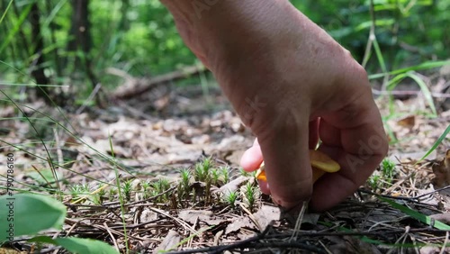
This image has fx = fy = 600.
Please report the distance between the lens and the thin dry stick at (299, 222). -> 34.7cm
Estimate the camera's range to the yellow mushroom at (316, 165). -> 35.3cm
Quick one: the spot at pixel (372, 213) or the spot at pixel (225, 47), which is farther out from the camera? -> the spot at pixel (372, 213)
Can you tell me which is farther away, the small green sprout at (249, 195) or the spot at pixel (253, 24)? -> the small green sprout at (249, 195)
